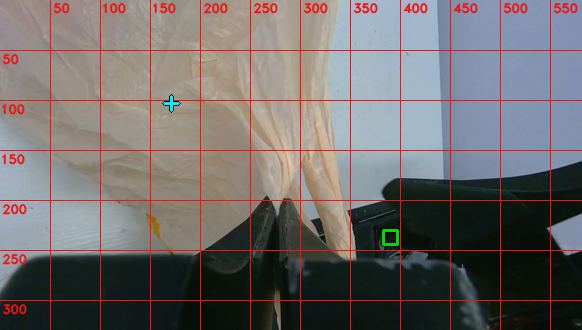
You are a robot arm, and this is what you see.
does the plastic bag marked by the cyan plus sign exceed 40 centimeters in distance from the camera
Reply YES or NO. NO
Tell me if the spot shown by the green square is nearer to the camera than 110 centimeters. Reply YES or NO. YES
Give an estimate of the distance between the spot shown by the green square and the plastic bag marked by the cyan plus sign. 50.8 centimeters
